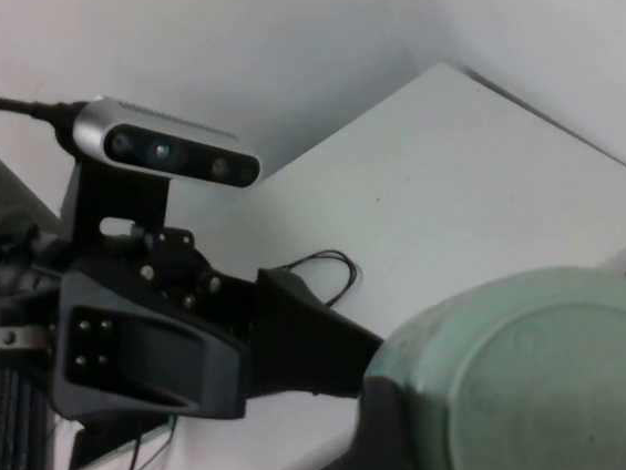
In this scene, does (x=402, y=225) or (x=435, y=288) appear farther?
(x=402, y=225)

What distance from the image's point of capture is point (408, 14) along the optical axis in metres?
1.26

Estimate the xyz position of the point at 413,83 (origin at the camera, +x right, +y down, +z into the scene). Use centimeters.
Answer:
(18.0, -27.1, 121.4)

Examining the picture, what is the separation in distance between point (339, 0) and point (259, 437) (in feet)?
2.56

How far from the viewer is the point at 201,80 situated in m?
1.19

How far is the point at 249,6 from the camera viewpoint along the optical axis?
1146mm

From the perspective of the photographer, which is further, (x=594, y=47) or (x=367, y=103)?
(x=367, y=103)

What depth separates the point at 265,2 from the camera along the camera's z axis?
45.33 inches

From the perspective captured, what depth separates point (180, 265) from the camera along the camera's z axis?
0.28 meters

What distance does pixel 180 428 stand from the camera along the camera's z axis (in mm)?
828

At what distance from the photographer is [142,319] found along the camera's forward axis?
20.7cm

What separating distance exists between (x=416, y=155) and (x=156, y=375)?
0.88 m

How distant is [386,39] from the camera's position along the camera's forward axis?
125.4 cm

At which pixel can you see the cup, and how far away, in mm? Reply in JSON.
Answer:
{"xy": [533, 389], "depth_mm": 111}

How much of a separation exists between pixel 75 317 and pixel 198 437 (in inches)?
24.63

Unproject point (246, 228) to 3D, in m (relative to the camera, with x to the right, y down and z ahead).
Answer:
(-0.111, -0.010, 1.122)

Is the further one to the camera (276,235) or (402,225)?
(276,235)

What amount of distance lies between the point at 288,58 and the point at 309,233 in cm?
37.5
